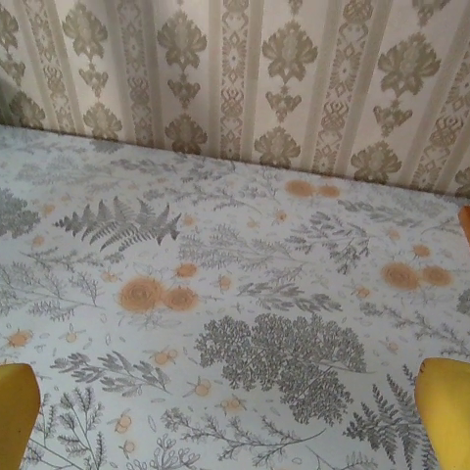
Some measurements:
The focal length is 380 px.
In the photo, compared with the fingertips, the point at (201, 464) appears lower.
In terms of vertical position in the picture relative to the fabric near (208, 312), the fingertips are further down.
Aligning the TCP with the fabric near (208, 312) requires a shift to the left.
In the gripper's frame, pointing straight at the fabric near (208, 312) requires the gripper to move down.
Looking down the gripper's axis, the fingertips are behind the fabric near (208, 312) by 0.24 meters.
